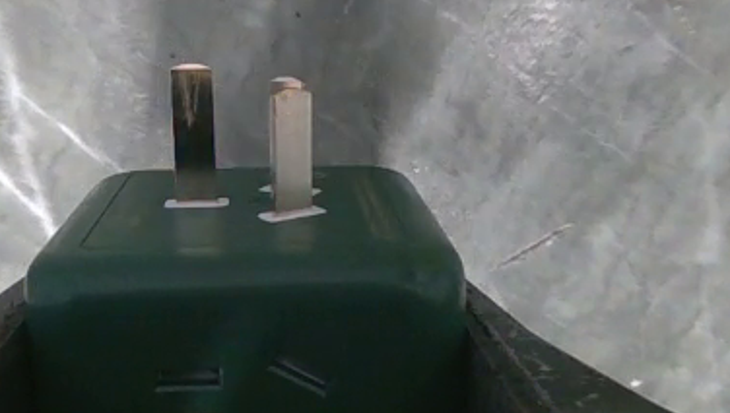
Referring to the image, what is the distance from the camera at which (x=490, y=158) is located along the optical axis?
181mm

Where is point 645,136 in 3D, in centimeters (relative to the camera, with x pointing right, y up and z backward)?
(5.8, 1.5, -18.0)

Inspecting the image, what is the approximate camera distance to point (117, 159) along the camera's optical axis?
7.01 inches

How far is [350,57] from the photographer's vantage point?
0.550 ft

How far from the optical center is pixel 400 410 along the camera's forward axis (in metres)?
0.108

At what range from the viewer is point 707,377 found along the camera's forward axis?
21.5 centimetres

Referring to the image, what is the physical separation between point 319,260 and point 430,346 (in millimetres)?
18

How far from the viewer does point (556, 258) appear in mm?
195

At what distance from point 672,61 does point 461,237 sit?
5.7 centimetres

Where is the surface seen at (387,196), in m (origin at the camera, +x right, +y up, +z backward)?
(0.003, 0.002, -0.134)

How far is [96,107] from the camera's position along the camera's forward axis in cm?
17.1

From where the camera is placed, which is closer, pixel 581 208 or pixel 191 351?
pixel 191 351

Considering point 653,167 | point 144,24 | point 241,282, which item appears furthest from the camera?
point 653,167

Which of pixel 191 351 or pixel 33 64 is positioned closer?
pixel 191 351

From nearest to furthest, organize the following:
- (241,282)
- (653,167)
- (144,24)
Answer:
(241,282) < (144,24) < (653,167)

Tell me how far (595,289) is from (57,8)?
13.4 centimetres

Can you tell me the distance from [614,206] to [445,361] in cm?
9.3

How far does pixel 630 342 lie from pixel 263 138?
0.102 meters

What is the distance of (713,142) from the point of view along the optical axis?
181mm

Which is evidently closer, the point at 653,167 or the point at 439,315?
the point at 439,315

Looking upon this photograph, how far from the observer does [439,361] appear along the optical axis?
10.8 cm

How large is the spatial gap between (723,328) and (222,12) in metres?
0.139

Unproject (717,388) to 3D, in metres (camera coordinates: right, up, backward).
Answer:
(0.087, -0.045, -0.217)
